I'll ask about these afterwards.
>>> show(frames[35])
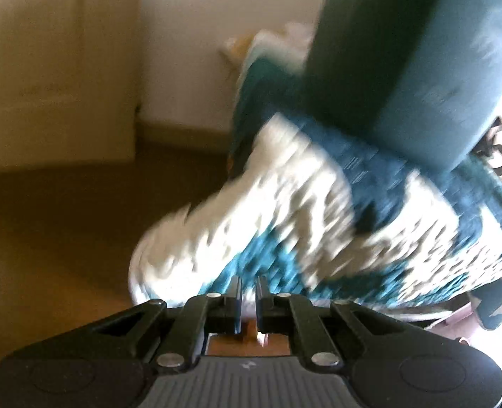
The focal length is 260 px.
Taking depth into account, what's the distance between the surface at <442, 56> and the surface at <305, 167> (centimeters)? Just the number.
13.7
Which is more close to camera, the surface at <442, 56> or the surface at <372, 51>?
surface at <442, 56>
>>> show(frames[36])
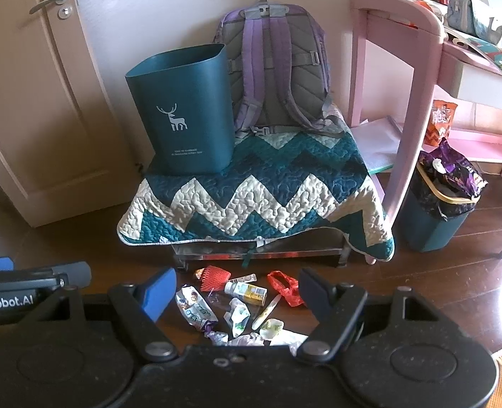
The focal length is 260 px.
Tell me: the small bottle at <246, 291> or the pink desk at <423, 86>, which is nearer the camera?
pink desk
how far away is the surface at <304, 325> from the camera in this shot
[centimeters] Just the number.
69.8
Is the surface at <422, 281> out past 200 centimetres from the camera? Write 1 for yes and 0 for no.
0
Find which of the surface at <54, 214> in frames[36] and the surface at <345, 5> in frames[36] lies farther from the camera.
surface at <54, 214> in frames[36]
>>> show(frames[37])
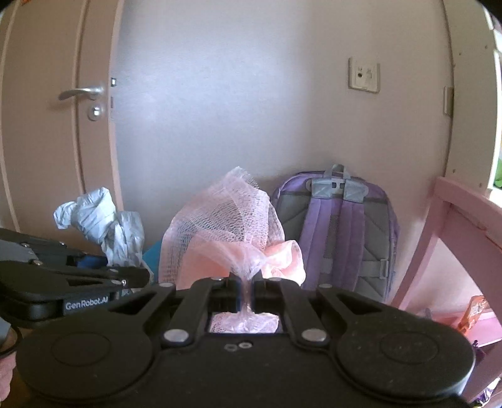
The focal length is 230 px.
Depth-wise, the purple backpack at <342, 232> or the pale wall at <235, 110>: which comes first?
purple backpack
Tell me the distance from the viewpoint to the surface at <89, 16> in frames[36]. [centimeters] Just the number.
65.7
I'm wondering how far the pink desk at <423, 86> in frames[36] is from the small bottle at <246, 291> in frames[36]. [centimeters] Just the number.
69.8
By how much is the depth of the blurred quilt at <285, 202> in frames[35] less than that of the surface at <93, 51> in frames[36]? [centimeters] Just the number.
58.5
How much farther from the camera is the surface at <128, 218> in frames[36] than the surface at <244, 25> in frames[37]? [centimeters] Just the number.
18.3
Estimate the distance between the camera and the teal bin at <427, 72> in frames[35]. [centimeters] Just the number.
14.4
